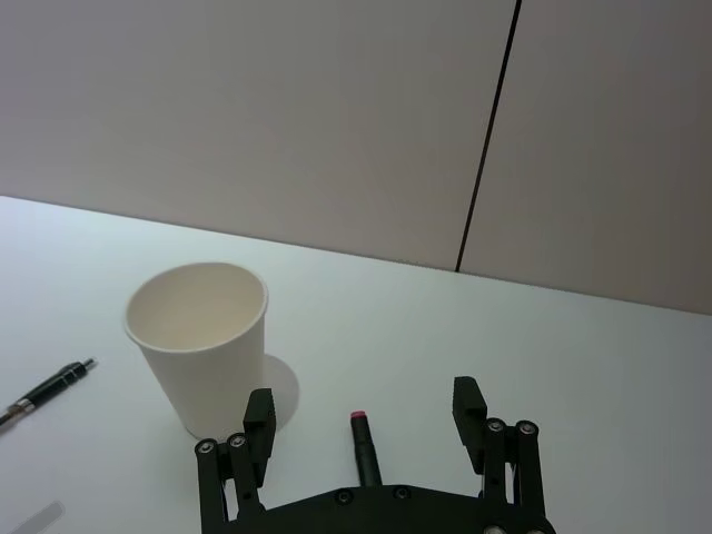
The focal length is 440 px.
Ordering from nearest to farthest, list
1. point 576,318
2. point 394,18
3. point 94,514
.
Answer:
point 94,514, point 394,18, point 576,318

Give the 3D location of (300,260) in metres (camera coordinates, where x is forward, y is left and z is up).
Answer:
(0.595, 0.077, 0.008)

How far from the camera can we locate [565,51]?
43.2 cm

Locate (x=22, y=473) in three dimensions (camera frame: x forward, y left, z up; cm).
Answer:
(37.0, 28.6, -17.6)

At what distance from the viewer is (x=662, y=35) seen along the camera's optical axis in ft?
1.347

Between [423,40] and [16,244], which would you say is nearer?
[423,40]

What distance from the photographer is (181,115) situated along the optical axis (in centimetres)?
54.2

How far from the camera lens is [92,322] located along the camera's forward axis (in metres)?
0.500

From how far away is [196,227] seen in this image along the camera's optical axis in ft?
2.100

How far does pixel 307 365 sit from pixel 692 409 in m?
0.426

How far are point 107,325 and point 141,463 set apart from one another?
0.602 ft

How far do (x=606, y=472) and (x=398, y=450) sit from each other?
0.662 feet

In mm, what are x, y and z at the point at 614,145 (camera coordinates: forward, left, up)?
(474, -281, 133)

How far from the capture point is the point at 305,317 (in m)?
0.526

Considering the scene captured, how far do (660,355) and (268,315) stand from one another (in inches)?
18.83

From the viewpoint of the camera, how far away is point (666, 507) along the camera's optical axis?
0.394 metres

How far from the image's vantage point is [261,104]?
0.518 m

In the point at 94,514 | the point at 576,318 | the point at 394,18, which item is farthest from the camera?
the point at 576,318

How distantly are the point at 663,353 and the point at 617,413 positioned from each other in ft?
0.413

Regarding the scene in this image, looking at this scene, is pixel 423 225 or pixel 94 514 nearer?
pixel 94 514

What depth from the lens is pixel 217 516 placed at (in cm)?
12.6

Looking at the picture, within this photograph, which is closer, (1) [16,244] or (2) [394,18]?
(2) [394,18]

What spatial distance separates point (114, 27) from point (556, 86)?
49.6 cm
